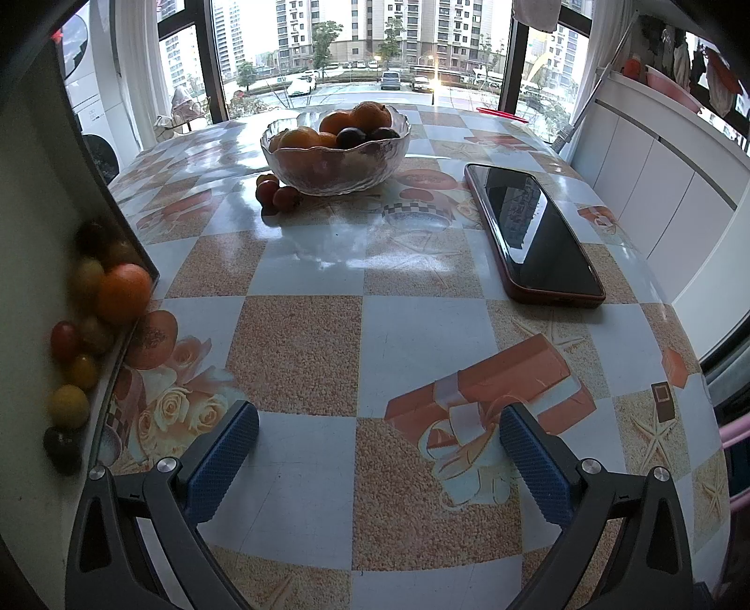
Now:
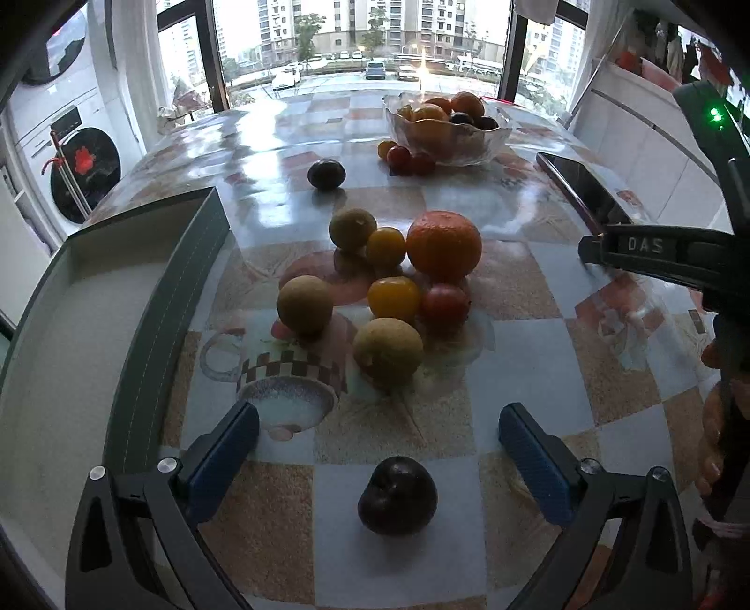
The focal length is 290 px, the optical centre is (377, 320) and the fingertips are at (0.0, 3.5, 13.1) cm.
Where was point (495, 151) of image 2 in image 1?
[391, 170]
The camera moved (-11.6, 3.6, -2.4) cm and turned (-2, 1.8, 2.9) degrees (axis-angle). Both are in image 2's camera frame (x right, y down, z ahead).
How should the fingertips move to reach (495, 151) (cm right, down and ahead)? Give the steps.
In image 1: (391, 170)
Lens distortion: too large to triangulate
Depth ≈ 21.9 cm
Right of the camera ≈ 10.9 cm
Down from the camera ≈ -15.6 cm
From the fingertips = (right, down, depth) − fingertips = (10.9, -15.6, 21.9) − (0.0, 3.5, 13.1) = (10.9, -19.1, 8.8) cm
Is that point where the fingertips would close? no
